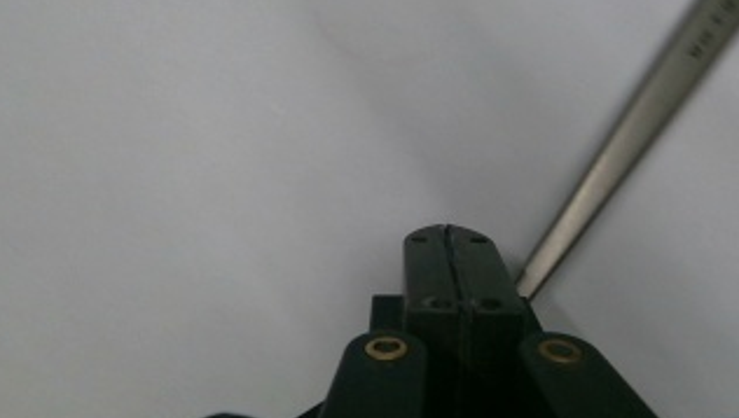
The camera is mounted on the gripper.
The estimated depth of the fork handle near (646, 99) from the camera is 11.6 centimeters.
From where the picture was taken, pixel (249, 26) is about 12.3 centimeters away.
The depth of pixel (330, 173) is 11.5 centimeters.
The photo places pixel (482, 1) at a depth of 12.3 centimeters.
